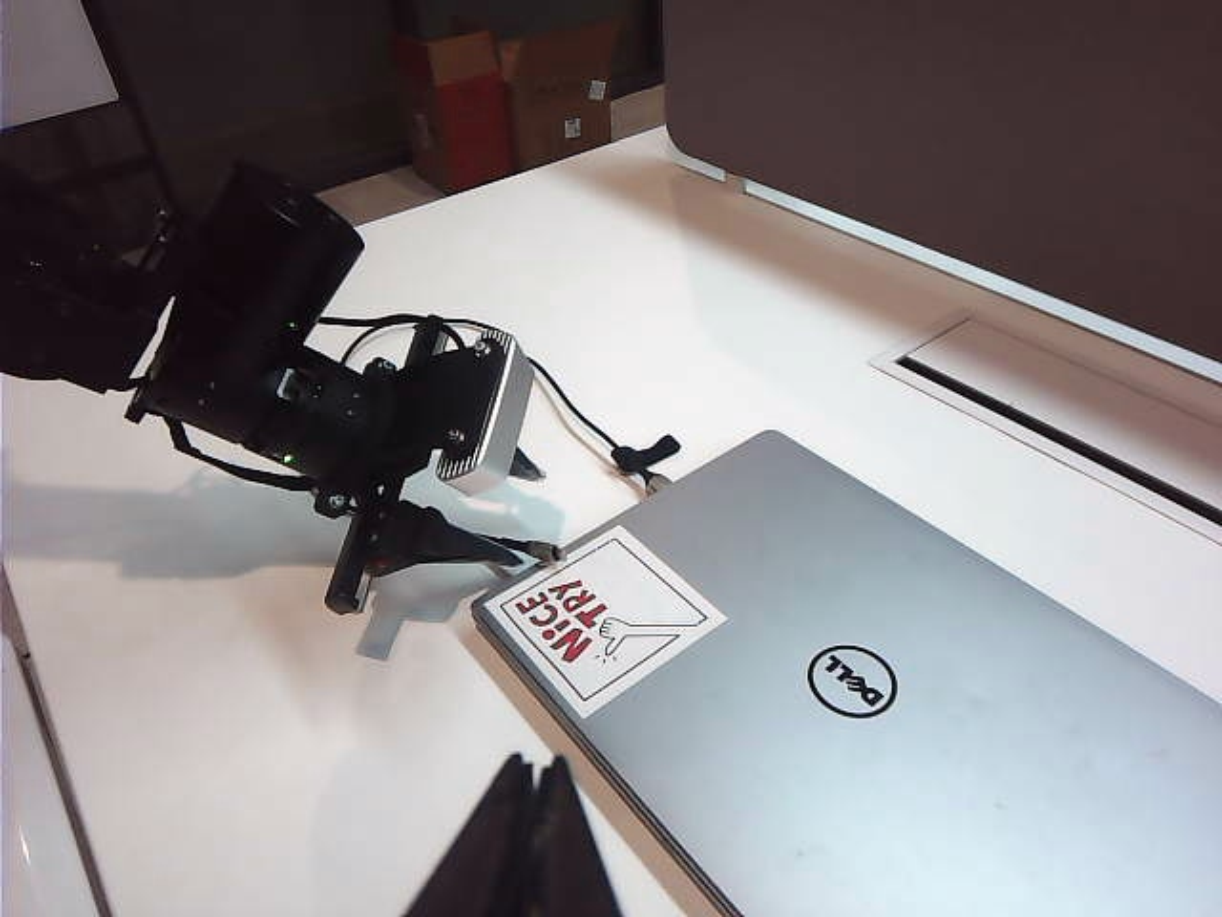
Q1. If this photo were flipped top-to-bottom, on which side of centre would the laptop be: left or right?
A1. right

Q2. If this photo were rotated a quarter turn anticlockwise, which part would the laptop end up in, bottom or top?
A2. top

